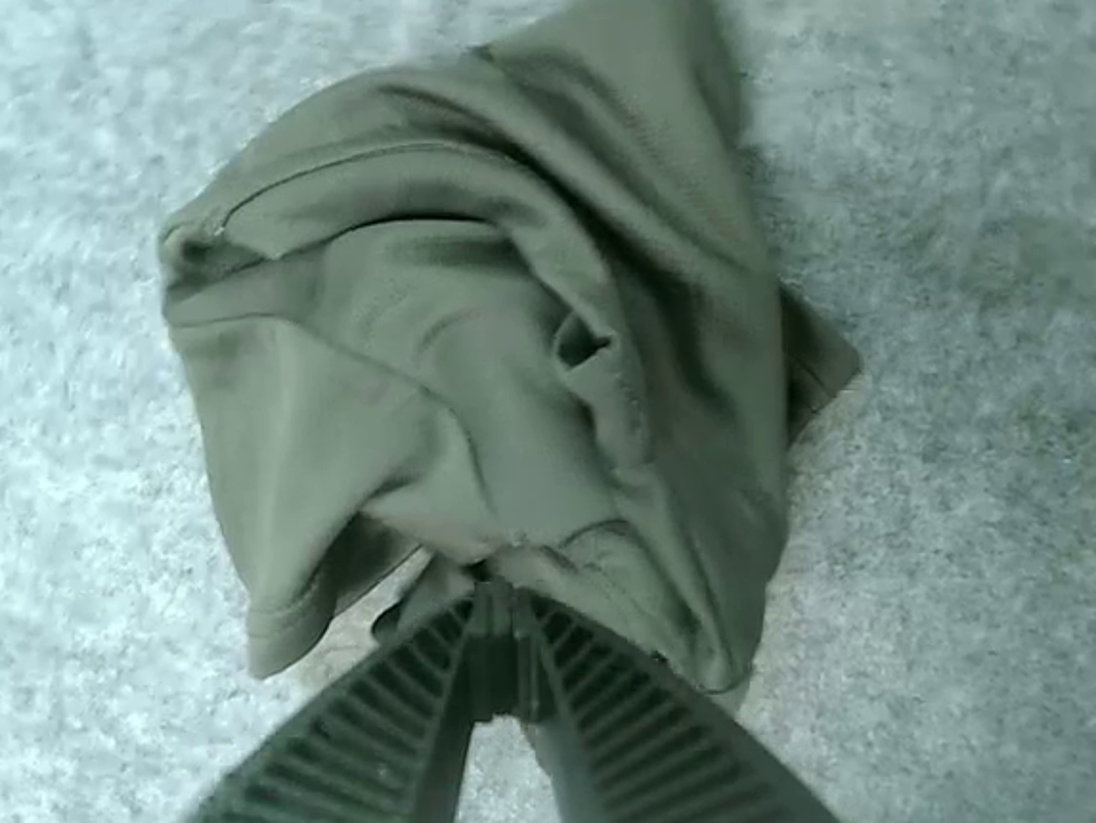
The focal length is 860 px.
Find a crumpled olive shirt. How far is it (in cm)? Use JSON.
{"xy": [488, 364], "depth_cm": 19.5}
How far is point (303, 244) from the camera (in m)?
0.204
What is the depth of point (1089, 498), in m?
0.238
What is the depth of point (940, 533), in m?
0.243
